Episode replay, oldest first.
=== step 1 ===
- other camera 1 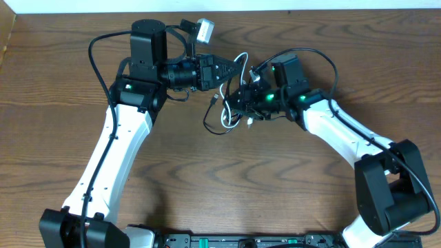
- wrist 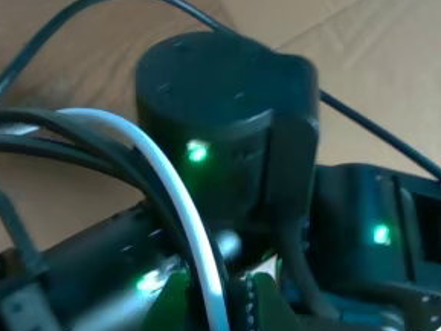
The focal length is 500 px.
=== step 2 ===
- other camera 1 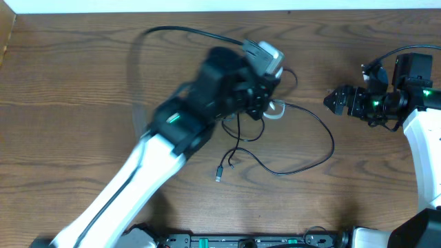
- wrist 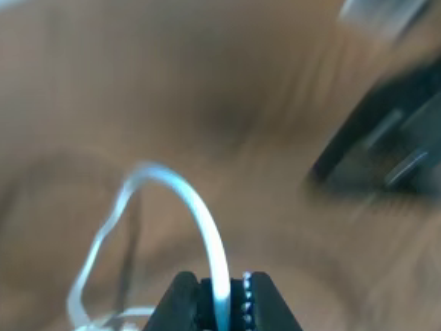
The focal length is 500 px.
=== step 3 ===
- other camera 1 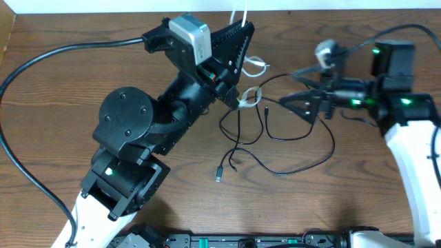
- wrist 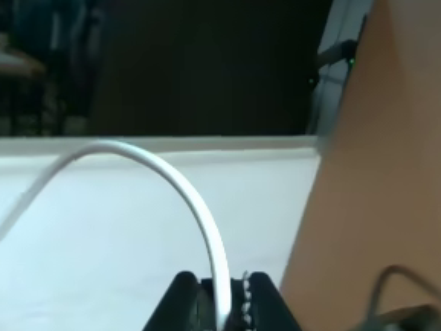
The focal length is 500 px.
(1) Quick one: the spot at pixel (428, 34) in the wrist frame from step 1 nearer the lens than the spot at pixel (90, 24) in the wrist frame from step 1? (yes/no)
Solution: No
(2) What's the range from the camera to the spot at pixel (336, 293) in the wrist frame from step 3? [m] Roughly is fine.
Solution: 1.03
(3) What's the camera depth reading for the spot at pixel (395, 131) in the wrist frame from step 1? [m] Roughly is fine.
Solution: 0.91
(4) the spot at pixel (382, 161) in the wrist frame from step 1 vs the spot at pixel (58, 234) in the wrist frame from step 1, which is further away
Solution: spot at pixel (382, 161) in the wrist frame from step 1
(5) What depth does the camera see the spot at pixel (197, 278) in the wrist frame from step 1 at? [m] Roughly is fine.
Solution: 0.09
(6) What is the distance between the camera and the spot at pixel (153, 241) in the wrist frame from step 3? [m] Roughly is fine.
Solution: 0.80
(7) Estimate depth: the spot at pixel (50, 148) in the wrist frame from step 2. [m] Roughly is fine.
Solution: 0.46
